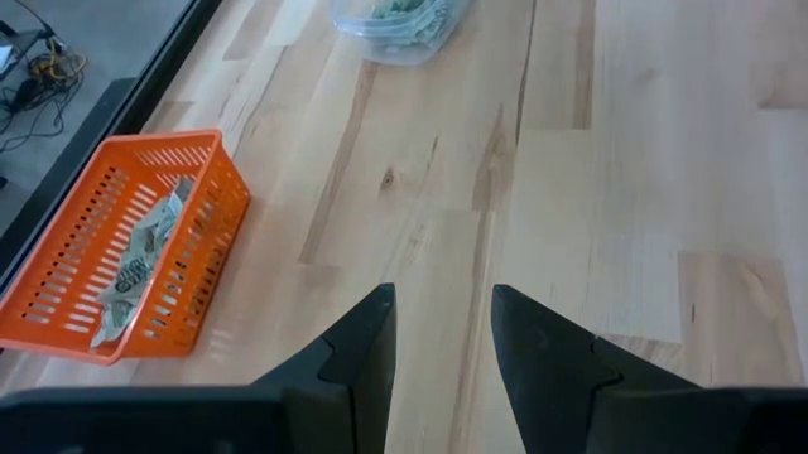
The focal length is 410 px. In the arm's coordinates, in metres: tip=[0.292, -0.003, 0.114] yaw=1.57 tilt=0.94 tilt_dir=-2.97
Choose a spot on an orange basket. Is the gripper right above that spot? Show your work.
Orange basket: at (139, 164)
Where the gripper would land: (481, 389)
Gap right in the picture ≈ -0.240 m
Gap up in the picture ≈ 0.167 m
Picture right, in the arm's axes = (cos(yaw), sin(yaw)) = (cos(1.57), sin(1.57)) = (0.001, 1.000)
Picture up, in the arm's axes = (-sin(yaw), cos(yaw)) = (-1.000, 0.001)
Move = gap right × picture right + gap up × picture up = -0.240 × (0.001, 1.000) + 0.167 × (-1.000, 0.001) = (-0.167, -0.240) m
Target = tip + move = (0.292, -0.003) + (-0.167, -0.240) = (0.125, -0.243) m
Distance to move = √((-0.167)² + (-0.240)²) = 0.292 m
Lined up (within 0.02 m)? 0.292 ≥ 0.02, so no
